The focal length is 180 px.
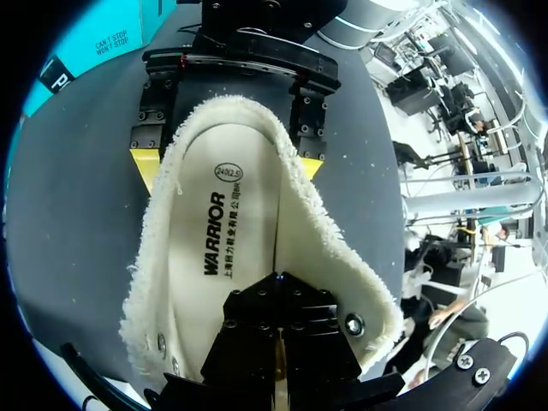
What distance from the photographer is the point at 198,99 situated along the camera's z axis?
0.124 metres

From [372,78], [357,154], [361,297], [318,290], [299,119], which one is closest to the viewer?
[361,297]

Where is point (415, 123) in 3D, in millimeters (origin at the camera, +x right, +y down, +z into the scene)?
(1970, -1259, 1837)

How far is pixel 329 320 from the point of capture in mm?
65

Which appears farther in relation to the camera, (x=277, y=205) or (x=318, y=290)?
(x=277, y=205)

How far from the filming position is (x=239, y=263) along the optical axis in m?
0.110

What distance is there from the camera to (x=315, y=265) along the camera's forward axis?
8.5cm

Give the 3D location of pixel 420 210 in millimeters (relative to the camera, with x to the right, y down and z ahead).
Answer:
(729, -3, 726)

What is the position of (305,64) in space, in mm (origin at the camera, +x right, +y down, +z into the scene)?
(17, -93, 87)

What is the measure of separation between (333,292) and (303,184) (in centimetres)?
5.5

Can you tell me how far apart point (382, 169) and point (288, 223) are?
17.6 centimetres

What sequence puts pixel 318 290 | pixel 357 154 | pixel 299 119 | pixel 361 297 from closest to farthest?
pixel 361 297
pixel 318 290
pixel 299 119
pixel 357 154

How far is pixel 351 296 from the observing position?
6.5cm

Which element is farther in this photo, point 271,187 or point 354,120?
point 354,120

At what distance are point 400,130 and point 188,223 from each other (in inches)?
88.23

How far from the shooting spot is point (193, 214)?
0.330 ft

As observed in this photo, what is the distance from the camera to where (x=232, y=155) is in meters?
0.107

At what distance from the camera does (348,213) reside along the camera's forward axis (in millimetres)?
174

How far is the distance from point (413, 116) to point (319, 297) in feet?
9.867

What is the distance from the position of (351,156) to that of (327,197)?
0.203 feet

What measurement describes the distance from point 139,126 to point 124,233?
3.11 inches

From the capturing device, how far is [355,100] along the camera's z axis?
0.661ft
